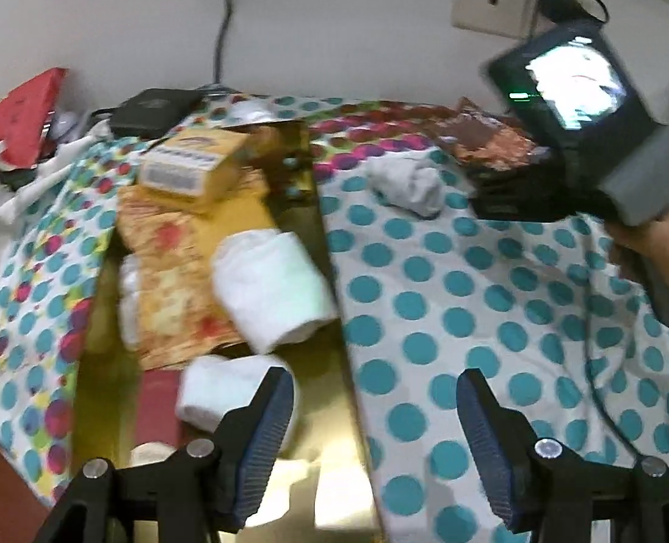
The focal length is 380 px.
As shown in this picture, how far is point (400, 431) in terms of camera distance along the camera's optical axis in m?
0.204

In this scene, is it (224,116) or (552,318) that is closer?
(552,318)

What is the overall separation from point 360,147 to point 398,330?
0.222m

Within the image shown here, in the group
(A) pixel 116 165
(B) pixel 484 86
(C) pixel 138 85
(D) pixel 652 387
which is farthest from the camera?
(C) pixel 138 85

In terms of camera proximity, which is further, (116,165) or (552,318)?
(116,165)

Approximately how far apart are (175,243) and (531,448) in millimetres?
216

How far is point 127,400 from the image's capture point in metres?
0.210

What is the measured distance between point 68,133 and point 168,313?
0.488m

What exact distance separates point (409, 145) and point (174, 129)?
0.950 ft

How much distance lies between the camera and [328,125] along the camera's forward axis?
1.361ft

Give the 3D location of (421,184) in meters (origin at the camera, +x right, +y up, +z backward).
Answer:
(0.070, 0.072, -0.295)

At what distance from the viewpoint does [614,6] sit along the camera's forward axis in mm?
276

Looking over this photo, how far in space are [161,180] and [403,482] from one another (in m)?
0.228

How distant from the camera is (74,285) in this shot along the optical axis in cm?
27.5

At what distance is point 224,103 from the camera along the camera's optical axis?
17.75 inches

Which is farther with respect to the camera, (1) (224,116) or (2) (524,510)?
(1) (224,116)

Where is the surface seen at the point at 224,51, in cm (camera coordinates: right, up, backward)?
(-15.5, 29.6, -42.9)

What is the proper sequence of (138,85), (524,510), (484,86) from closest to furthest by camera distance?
(524,510) < (484,86) < (138,85)

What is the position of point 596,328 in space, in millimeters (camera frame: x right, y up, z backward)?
(202, -45, -236)

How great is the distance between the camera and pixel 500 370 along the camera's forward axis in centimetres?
22.4

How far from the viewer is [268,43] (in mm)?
416

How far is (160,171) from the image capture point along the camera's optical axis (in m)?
0.207

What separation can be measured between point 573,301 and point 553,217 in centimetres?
10.0
